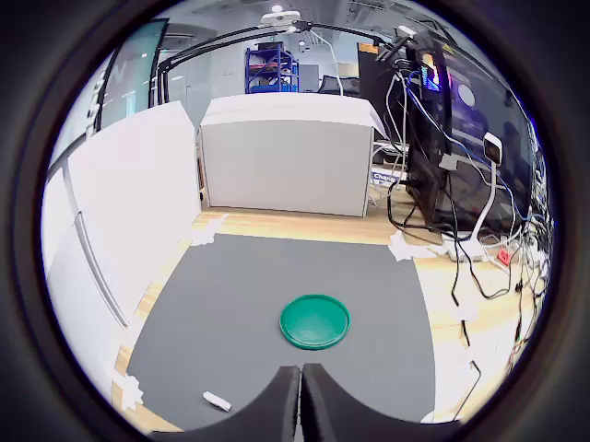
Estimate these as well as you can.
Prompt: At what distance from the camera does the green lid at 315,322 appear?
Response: Approx. 0.30 m.

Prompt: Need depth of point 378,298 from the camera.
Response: Approx. 0.33 m.

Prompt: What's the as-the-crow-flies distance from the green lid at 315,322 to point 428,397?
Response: Approx. 0.20 m.

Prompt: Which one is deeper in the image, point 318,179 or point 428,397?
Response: Point 318,179.

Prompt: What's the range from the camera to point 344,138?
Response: Approx. 0.43 m.

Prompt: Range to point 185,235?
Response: Approx. 0.47 m.

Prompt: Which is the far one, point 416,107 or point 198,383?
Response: Point 416,107.

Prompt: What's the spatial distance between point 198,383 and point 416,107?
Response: Approx. 0.63 m.

